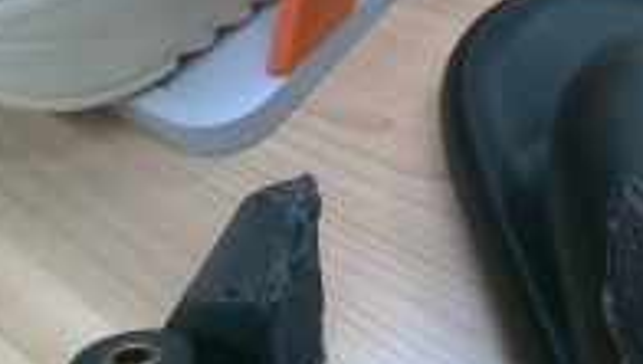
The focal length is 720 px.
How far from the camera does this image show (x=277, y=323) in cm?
7.5

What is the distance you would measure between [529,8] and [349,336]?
4.65 inches

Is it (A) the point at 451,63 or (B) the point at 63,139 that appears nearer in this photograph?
(A) the point at 451,63

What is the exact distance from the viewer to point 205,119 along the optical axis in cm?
21.6

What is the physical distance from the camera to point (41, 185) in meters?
0.228

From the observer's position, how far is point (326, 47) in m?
0.230

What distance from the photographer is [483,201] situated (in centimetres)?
18.2

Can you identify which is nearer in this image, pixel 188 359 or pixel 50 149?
pixel 188 359

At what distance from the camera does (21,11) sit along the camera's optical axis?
0.638 ft

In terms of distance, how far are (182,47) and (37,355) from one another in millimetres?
96

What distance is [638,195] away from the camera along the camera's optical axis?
3.73 inches

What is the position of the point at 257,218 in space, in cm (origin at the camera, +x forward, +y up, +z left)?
(9.2, -0.5, 0.8)

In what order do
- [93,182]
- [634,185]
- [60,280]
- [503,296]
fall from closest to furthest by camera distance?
[634,185] < [503,296] < [60,280] < [93,182]

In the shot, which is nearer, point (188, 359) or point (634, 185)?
point (188, 359)

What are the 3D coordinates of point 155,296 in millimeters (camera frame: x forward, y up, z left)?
(196, -31, 43)

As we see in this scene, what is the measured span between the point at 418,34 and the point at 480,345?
0.115 m

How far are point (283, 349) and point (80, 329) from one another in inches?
5.17

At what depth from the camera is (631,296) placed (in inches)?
3.66

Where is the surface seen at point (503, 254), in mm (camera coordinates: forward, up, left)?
(173, -18, -45)

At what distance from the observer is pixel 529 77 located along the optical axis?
0.671ft

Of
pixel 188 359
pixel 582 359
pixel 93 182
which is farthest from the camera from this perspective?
pixel 93 182

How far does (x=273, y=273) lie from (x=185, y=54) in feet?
0.558

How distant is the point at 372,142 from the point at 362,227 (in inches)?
1.21
